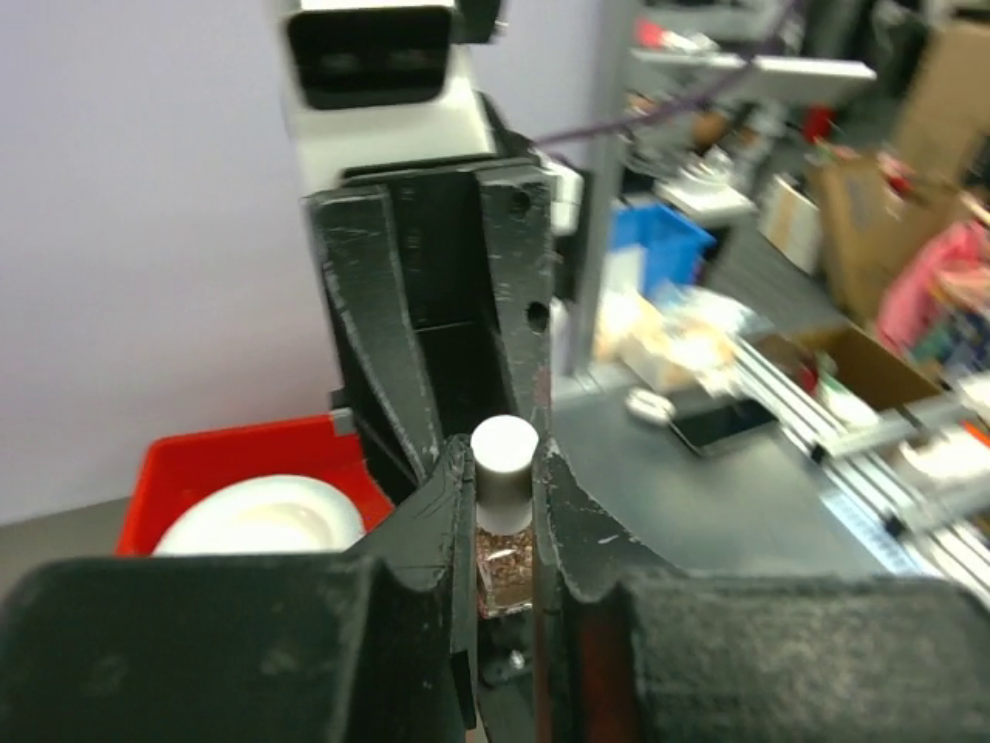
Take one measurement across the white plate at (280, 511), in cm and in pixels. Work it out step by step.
Physical size ~ 18.4 cm
Edge pixels: (182, 517), (358, 512)
Size in the image = sqrt((358 - 182)**2 + (517 - 512)**2) = 176 px
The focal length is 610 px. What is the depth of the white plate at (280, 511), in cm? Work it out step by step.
Distance from the camera = focal length * physical size / size in the image = 610 * 18.4 / 176 = 63.8 cm
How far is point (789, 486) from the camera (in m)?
0.740
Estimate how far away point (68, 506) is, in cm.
70.8
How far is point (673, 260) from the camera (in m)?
1.030
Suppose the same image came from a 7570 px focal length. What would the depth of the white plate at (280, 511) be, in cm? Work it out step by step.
Distance from the camera = focal length * physical size / size in the image = 7570 * 18.4 / 176 = 791.4 cm
